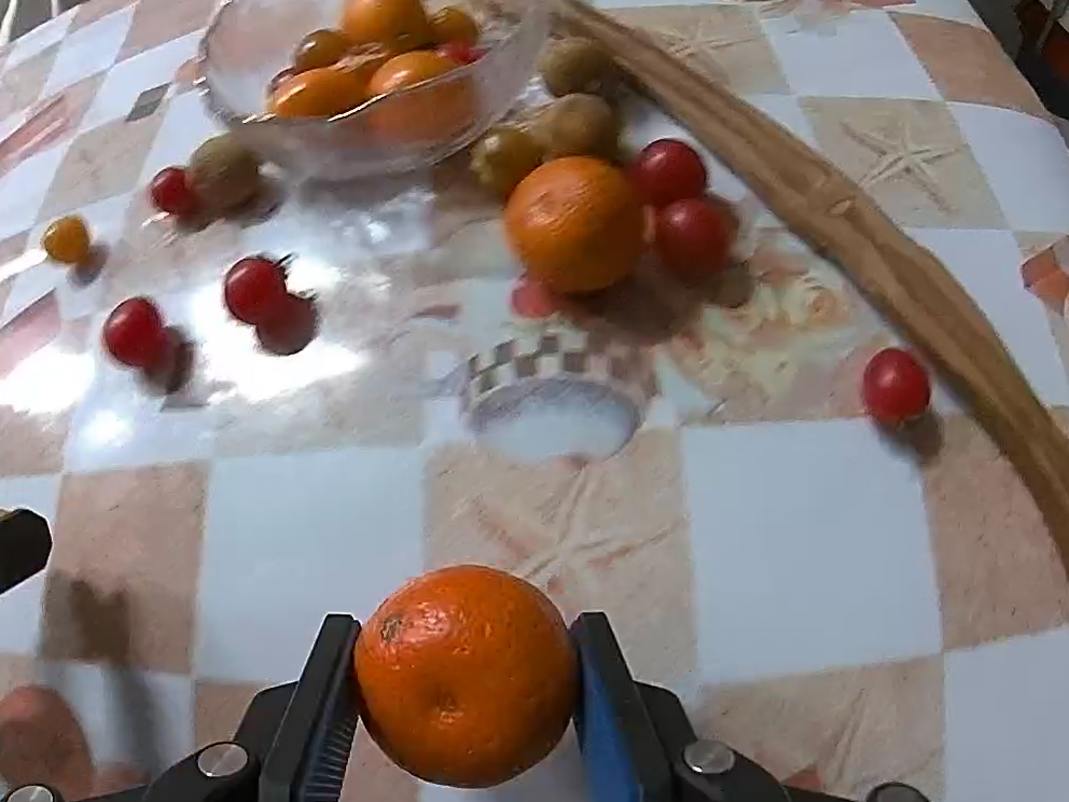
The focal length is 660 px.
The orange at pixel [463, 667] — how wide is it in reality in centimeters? 3.6
